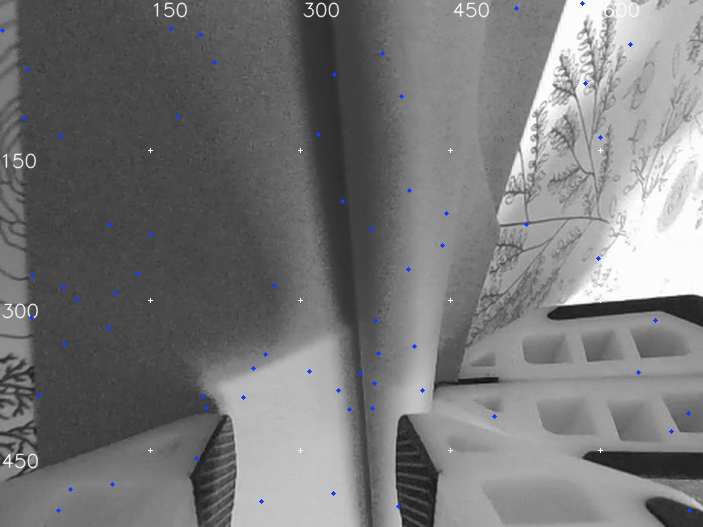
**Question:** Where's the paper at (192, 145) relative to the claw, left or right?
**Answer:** left

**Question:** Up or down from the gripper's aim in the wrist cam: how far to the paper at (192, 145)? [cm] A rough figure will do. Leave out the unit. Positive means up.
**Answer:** 5

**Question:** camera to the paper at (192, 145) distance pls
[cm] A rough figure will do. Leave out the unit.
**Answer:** 7

